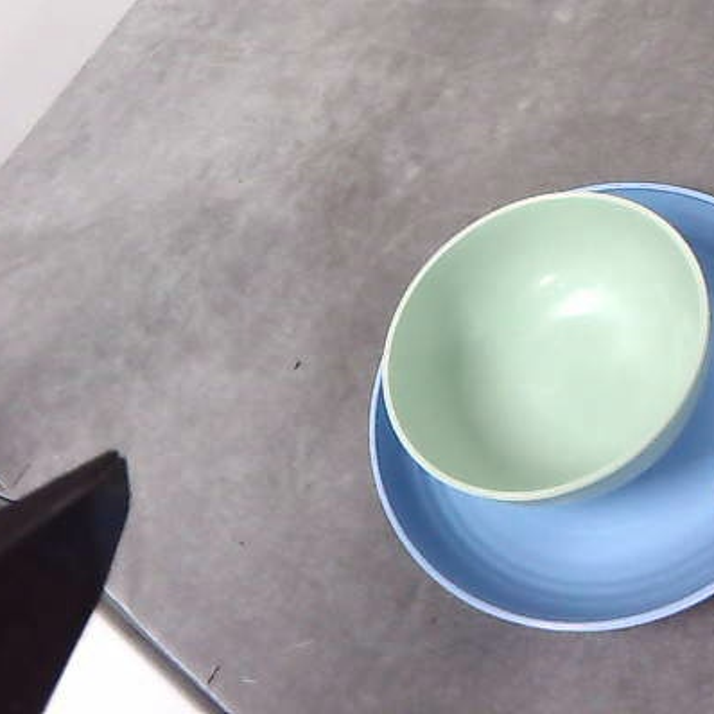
The distance from the camera to the blue plate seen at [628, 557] is 31.0 cm.
The straight-line distance between the gripper tips and the green bowl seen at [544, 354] is 25.5 cm.
To center on the blue plate, the arm must translate right.
